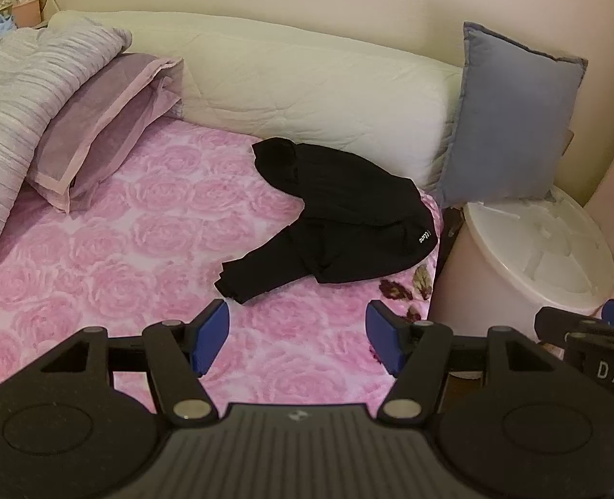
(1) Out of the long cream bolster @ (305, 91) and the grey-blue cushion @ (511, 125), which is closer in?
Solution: The grey-blue cushion.
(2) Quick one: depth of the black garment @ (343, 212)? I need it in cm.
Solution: 69.7 centimeters.
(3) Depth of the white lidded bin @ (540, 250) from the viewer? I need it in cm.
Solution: 72.7 centimeters.
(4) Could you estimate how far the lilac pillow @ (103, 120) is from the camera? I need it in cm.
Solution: 68.6 centimeters.
